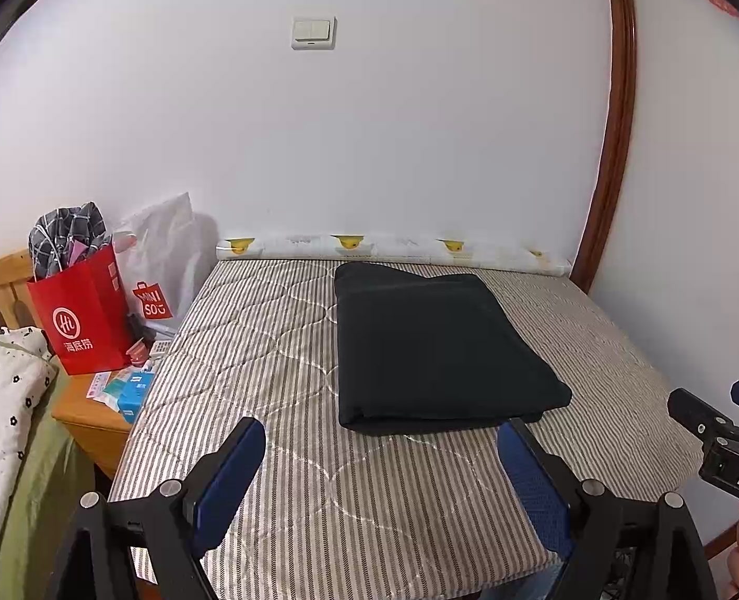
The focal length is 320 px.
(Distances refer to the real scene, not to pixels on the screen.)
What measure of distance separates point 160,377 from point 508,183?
0.807m

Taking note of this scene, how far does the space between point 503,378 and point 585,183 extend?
706 millimetres

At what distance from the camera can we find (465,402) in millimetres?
317

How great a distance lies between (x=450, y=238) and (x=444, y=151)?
0.718ft

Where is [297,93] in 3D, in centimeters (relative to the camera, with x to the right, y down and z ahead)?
(-15.2, -43.5, 56.3)

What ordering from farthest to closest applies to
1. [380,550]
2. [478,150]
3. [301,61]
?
[478,150], [301,61], [380,550]

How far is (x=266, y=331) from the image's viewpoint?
0.467m

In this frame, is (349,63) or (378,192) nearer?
(349,63)

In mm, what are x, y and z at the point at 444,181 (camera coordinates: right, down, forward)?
(168, -274, 694)

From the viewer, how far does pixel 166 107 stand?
515 mm

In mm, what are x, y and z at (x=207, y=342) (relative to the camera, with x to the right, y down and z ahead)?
(-239, 58, 430)

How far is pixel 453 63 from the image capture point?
54.7 cm

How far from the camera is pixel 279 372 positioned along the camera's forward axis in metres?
0.397

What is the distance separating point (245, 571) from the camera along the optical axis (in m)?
0.177

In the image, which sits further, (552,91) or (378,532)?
(552,91)

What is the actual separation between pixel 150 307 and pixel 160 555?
712 mm

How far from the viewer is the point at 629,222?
644 mm

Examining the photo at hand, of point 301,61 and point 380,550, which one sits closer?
point 380,550

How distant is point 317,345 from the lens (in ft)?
1.481

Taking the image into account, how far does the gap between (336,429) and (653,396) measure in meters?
0.555

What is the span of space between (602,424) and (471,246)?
0.528 metres

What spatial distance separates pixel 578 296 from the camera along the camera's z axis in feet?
2.284

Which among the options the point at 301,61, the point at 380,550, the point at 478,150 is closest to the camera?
the point at 380,550
